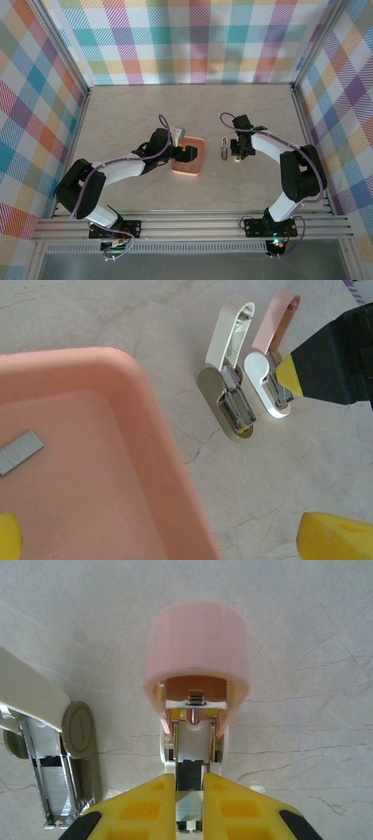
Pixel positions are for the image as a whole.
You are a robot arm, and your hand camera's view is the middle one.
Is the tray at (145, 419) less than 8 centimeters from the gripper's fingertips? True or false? false
